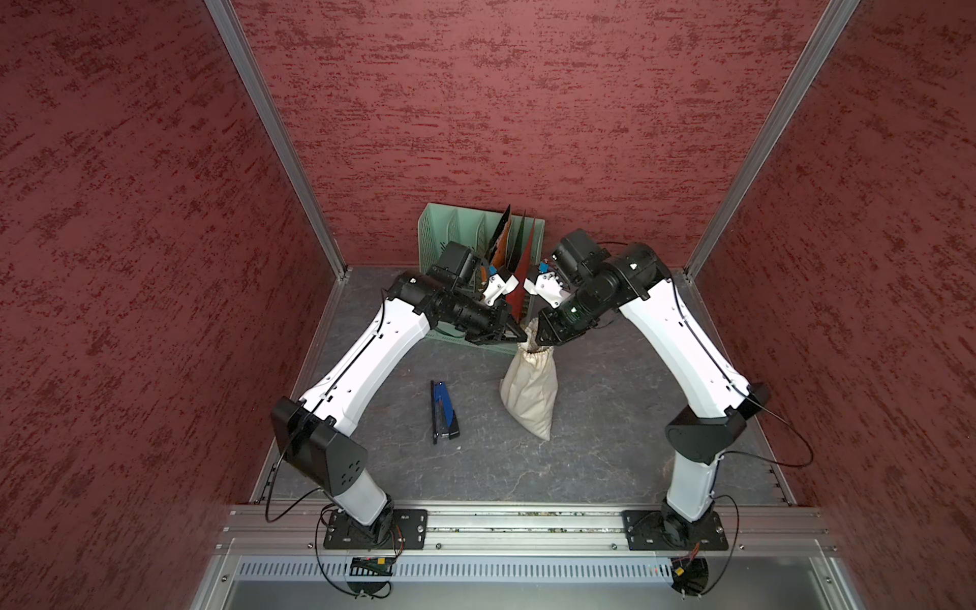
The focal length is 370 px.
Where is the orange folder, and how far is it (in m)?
(501, 244), 0.862 m
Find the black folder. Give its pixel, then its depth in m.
(493, 245), 0.851 m
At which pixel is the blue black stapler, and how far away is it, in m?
(445, 424), 0.872 m
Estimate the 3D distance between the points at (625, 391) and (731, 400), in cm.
52.0
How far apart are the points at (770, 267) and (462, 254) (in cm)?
80.7
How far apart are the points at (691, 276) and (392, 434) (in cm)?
107.7
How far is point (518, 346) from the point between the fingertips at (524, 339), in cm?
2.5
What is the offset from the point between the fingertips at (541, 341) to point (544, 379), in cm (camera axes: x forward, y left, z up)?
5.7, -1.4, -8.6
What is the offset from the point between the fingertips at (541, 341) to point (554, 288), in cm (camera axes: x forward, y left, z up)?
-6.3, -1.7, 9.9
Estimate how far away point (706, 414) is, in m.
0.471
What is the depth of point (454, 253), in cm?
58.6
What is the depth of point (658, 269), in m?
0.484
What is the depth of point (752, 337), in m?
0.977
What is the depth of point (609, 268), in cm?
47.9
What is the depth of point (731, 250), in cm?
107.4
